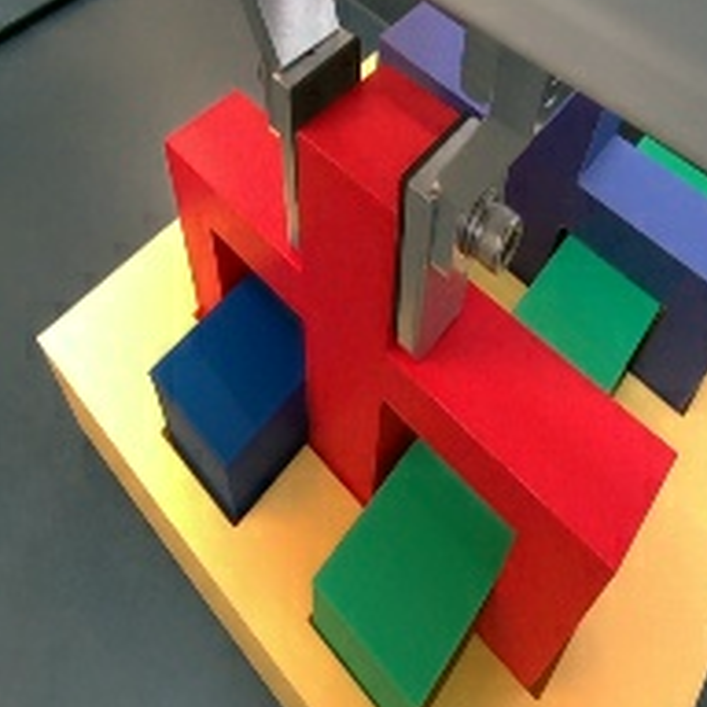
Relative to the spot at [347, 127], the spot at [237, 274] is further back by 79 millimetres.
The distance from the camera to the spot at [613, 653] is 174 millimetres.
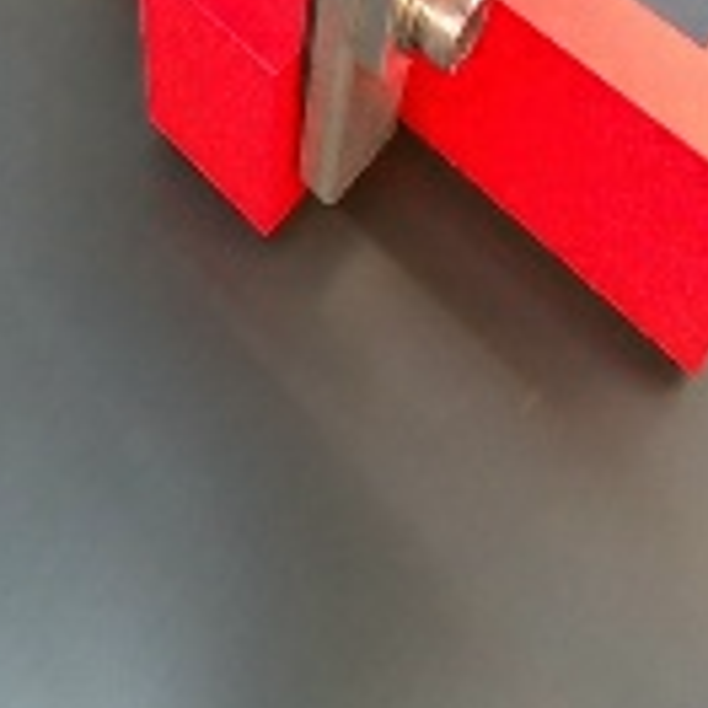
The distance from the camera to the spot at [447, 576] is 129 millimetres.
